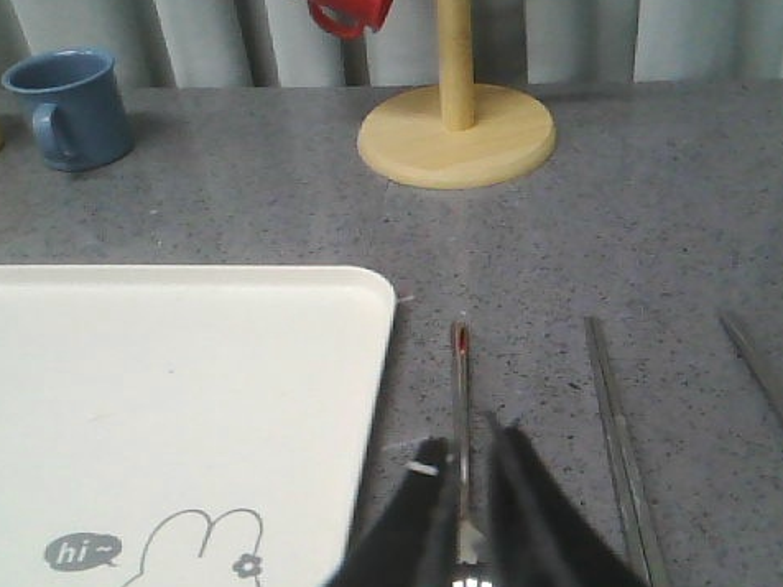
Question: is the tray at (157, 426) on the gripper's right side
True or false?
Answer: false

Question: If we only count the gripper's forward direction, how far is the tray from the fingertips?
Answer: 24.2 cm.

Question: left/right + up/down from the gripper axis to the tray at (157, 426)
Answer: Left by 15.0 cm and down by 13.4 cm.

